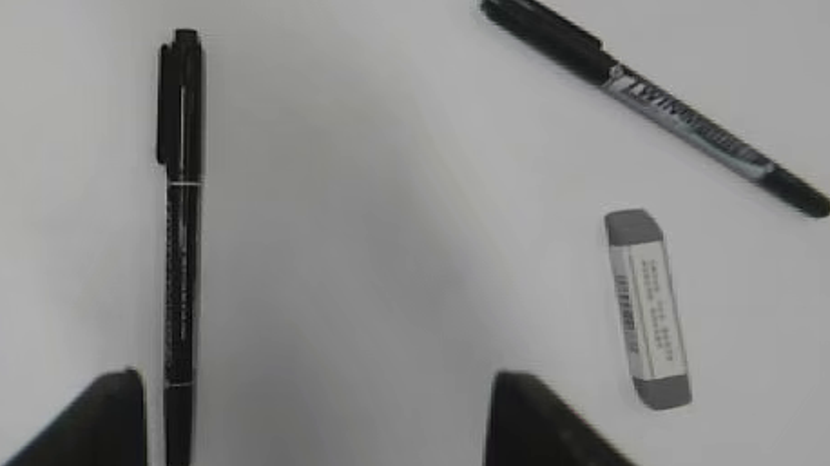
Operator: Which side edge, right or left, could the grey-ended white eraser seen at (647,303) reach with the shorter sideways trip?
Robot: Right.
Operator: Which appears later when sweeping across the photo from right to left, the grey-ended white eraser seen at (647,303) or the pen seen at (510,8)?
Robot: The pen.
